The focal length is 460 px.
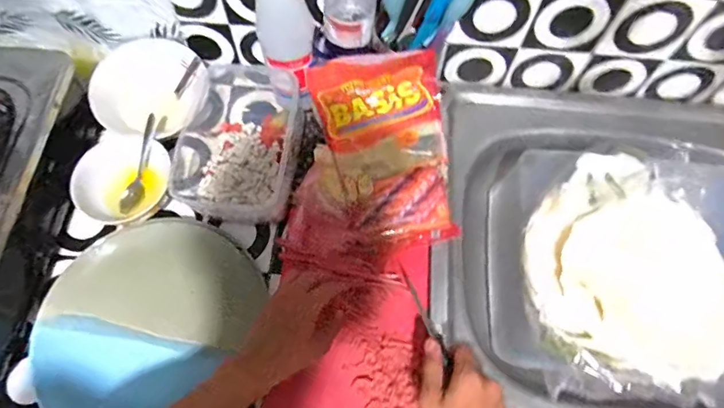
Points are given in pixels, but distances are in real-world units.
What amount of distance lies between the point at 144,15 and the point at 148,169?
8.21 inches

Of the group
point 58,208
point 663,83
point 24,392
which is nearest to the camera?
point 24,392

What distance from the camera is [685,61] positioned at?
0.602 metres

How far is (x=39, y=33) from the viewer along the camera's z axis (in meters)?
0.655

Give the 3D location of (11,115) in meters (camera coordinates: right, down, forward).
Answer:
(-0.398, -0.100, 0.520)

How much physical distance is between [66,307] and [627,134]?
0.754 m

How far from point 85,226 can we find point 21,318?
14.8 cm

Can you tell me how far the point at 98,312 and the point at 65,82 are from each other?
0.912ft

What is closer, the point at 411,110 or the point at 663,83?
the point at 411,110

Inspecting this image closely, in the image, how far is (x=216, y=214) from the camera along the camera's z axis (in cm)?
58.4

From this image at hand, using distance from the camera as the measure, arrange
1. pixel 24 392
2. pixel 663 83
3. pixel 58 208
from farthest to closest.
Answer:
pixel 663 83 → pixel 58 208 → pixel 24 392

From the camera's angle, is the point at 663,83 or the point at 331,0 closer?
the point at 331,0

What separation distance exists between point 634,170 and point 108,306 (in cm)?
65.6

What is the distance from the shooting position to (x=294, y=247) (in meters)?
0.575

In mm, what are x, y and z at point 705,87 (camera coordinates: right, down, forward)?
(479, -163, 637)

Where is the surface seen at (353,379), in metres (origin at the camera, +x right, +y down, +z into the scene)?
(-0.010, 0.203, 0.529)

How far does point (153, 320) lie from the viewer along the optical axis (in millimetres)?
554

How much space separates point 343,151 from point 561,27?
318mm

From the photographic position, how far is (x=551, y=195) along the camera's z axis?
1.791ft

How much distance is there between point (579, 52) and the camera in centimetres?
61.2

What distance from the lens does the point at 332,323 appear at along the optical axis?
0.485 meters

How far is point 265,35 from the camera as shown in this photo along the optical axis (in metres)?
0.570

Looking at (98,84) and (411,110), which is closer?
(411,110)
